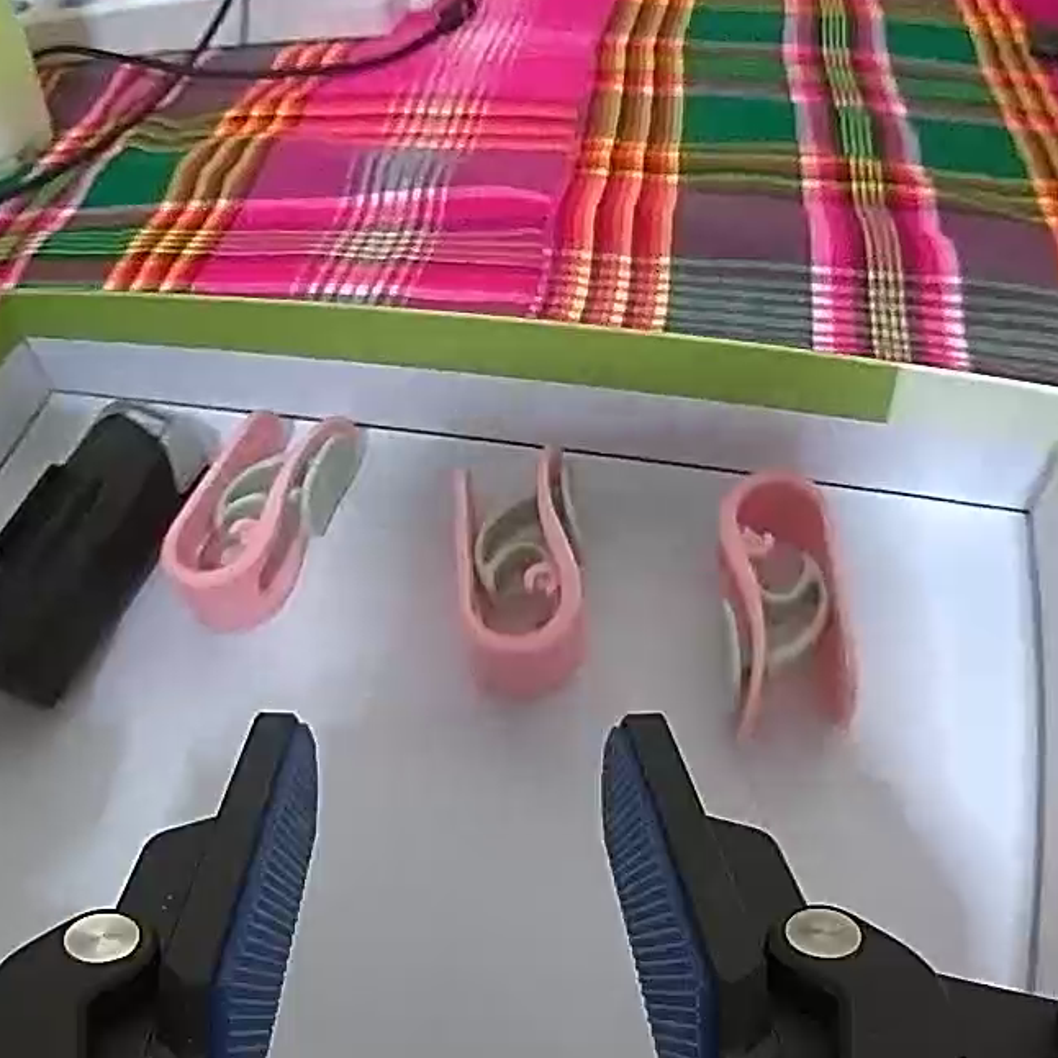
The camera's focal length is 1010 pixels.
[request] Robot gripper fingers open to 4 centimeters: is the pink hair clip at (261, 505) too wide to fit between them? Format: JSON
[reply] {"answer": false}
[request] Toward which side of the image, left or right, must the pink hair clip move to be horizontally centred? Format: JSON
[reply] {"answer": "right"}
